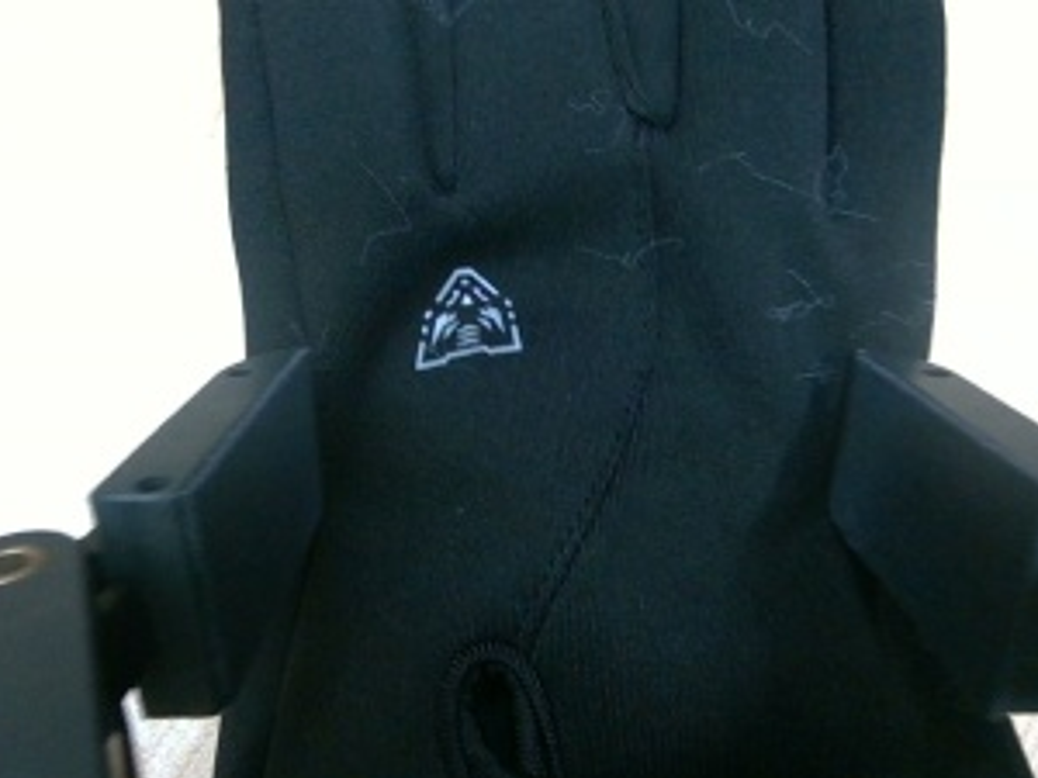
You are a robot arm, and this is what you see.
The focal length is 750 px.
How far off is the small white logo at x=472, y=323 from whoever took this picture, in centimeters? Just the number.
10.2
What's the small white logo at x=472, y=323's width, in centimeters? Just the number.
1.2
